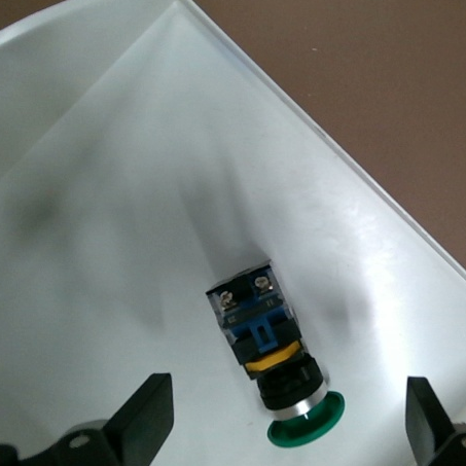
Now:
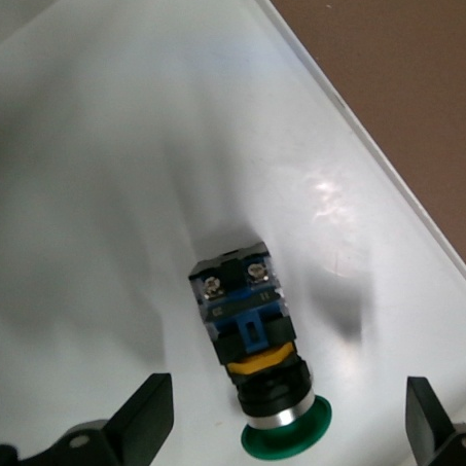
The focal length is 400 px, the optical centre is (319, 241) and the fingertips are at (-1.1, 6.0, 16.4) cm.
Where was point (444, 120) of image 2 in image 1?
[434, 132]
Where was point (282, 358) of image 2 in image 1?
[290, 355]
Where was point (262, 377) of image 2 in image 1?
[276, 373]
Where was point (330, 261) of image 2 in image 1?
[332, 270]
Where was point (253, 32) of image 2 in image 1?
[244, 87]
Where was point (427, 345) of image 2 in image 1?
[431, 339]
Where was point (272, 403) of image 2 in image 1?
[287, 396]
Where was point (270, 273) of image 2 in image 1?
[273, 283]
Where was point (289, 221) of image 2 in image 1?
[291, 239]
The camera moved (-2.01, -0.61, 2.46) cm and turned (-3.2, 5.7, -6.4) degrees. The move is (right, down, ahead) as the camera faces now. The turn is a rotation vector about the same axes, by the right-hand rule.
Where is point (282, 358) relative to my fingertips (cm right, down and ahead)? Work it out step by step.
Match in image 1: (290, 355)
Lens distortion: small
Corrected for the turn = (290, 355) rotated by (3.2, -5.7, 6.4) degrees = (239, 326)
Disparity in x = 239 - 282 = -43 px
Pixels from centre = 239 - 319 = -80 px
Depth = (focal length * move right - pixels from centre * move ahead) / disparity = (400 * (-2.01) - (-80) * 2.46) / (-43) = (-804 - (-196.8)) / (-43) = -607.2 / (-43) = 14.1 cm
Right of the camera = (x - centre x) * depth / focal length = (282 - 319) * 14.1 / 400 = -1.3 cm
Down from the camera = (y - centre y) * depth / focal length = (358 - 241) * 14.1 / 400 = 4.1 cm
From the fingertips = (right, down, depth) - fingertips = (-1.3, 4.1, 14.1) - (-1.1, 6.0, 16.4) = (-0.2, -1.9, -2.3) cm
If I closed now, would that point be between the fingertips? no
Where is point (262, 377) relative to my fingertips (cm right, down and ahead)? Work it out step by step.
Match in image 1: (276, 373)
Lens distortion: small
Corrected for the turn = (276, 373) rotated by (3.2, -5.7, 6.4) degrees = (223, 343)
Disparity in x = 223 - 262 = -39 px
Pixels from centre = 223 - 319 = -96 px
Depth = (focal length * move right - pixels from centre * move ahead) / disparity = (400 * (-2.01) - (-96) * 2.46) / (-39) = (-804 - (-236.16)) / (-39) = -567.84 / (-39) = 14.6 cm
Right of the camera = (x - centre x) * depth / focal length = (262 - 319) * 14.6 / 400 = -2.1 cm
Down from the camera = (y - centre y) * depth / focal length = (377 - 241) * 14.6 / 400 = 5.0 cm
From the fingertips = (right, down, depth) - fingertips = (-2.1, 5.0, 14.6) - (-1.1, 6.0, 16.4) = (-1.0, -1.0, -1.8) cm
If I closed now, would that point be between the fingertips? maybe
